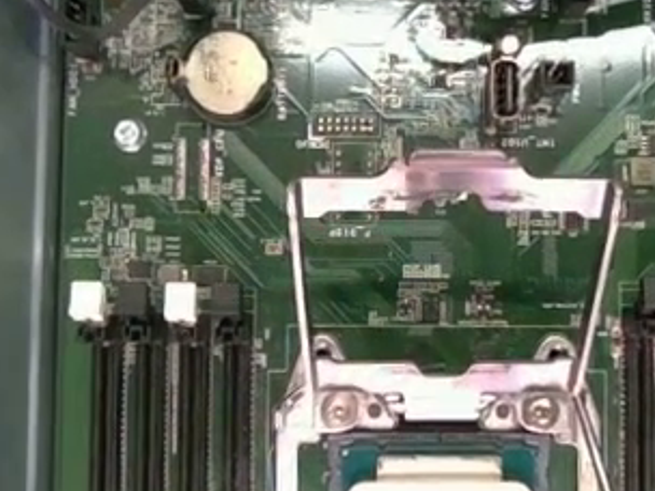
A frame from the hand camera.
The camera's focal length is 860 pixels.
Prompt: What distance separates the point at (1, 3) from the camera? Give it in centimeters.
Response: ~18.6 centimeters.

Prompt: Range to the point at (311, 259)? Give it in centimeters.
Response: ~20.5 centimeters.

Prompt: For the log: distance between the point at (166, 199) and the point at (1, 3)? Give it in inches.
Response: ~2.2 inches.

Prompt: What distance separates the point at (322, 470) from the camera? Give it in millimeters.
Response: ~199 millimeters.

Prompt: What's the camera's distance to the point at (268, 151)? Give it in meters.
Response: ~0.208 meters.

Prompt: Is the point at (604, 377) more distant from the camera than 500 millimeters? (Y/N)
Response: N.

